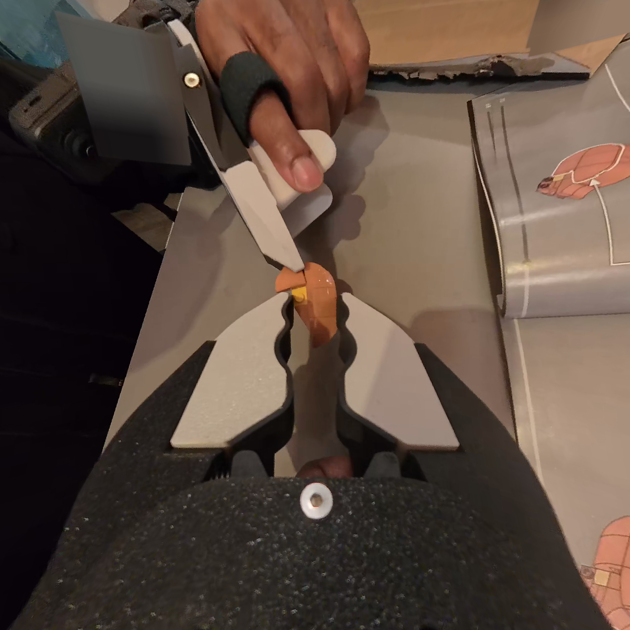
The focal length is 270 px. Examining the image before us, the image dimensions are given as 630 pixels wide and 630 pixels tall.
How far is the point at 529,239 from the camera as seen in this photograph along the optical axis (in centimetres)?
10.8

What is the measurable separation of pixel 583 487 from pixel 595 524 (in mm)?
12

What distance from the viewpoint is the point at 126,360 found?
282 mm

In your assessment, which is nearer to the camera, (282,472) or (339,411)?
(339,411)

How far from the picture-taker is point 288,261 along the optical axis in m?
0.138

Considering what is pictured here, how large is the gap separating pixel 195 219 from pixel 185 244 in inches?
1.26

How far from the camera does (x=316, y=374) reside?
0.175 meters

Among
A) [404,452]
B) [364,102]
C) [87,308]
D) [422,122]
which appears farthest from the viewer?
[87,308]

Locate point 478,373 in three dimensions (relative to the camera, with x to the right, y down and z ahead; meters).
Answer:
(0.082, 0.030, 0.134)

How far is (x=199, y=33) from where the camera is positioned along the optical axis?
0.433 ft

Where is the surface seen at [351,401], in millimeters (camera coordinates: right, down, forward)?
(10, 24, 73)

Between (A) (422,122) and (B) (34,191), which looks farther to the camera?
(B) (34,191)

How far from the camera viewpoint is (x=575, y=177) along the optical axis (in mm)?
113

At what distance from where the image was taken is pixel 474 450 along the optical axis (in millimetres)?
62

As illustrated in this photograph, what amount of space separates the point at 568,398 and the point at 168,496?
0.485 ft

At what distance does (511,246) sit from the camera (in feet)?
0.362

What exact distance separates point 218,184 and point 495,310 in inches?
11.94

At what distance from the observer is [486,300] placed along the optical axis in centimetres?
14.3

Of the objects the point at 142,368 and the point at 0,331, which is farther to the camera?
the point at 142,368

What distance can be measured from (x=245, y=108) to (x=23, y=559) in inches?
13.60

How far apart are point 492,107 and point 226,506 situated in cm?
24.6

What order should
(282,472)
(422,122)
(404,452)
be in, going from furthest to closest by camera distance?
(422,122) → (282,472) → (404,452)

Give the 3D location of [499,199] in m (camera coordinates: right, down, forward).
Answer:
(0.085, -0.053, 0.124)
